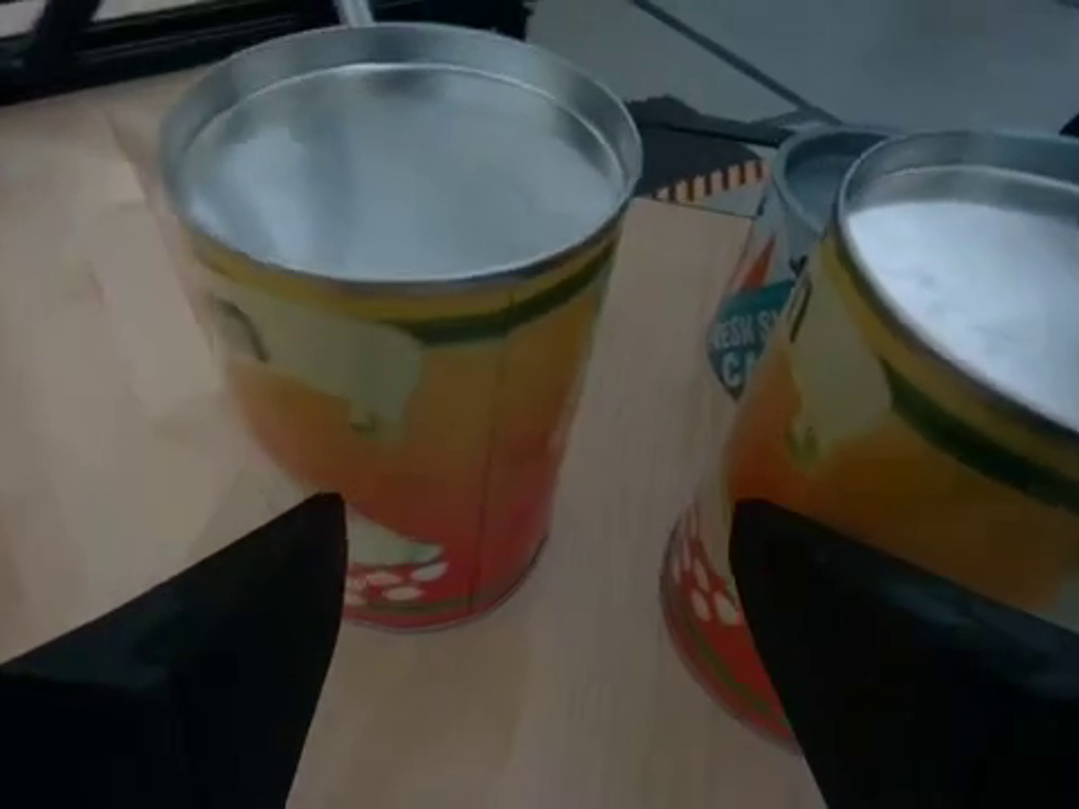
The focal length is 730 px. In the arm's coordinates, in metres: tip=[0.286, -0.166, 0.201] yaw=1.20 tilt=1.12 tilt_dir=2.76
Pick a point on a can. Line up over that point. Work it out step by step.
Can: at (814, 156)
Where the gripper would land: (523, 717)
Error right in the picture ~ 0.079 m
Error up in the picture ~ 0.127 m
Picture right, in the arm's axes = (cos(yaw), sin(yaw)) = (cos(1.20), sin(1.20)) = (0.362, 0.932)
Picture up, in the arm's axes = (-sin(yaw), cos(yaw)) = (-0.932, 0.362)
Move = error right * picture right + error up * picture up = 0.079 * (0.362, 0.932) + 0.127 * (-0.932, 0.362) = (-0.090, 0.120) m
Goal = tip + move = (0.286, -0.166) + (-0.090, 0.120) = (0.196, -0.046) m
Length of the move = sqrt((-0.090)**2 + 0.120**2) = 0.150 m
Lined up before moving (within 0.02 m)? 0.150 >= 0.02, so no
